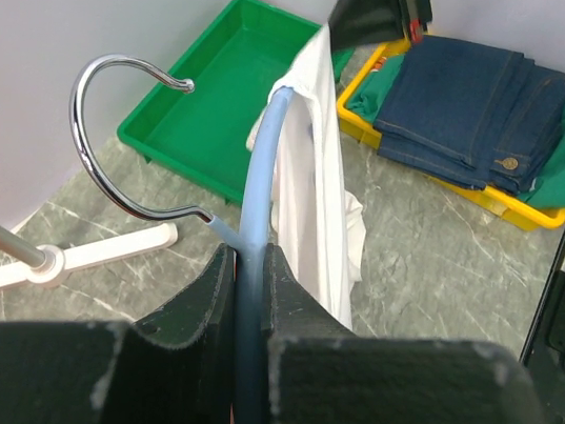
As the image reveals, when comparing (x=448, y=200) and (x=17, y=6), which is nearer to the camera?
(x=17, y=6)

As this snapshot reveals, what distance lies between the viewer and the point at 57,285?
57.4 cm

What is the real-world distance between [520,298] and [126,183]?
618 mm

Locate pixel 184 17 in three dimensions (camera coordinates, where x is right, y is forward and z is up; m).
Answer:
(-0.169, 0.696, 0.336)

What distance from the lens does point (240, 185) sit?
25.70 inches

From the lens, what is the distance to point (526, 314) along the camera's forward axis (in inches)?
23.37

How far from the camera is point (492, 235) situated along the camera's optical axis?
642 millimetres

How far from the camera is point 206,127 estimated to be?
69.5 cm

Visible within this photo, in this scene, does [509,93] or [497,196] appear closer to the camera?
[497,196]

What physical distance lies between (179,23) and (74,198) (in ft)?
1.125

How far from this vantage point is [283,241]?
0.204m

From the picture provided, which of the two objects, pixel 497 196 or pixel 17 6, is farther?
pixel 497 196

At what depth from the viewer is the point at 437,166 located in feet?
1.956

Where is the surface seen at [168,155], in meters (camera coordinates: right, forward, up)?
(-0.187, 0.669, 0.093)

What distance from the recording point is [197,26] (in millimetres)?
740

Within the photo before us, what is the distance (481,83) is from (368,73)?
0.589 ft

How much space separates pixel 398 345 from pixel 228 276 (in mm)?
81

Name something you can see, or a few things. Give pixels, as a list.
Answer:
- hanger [260,161]
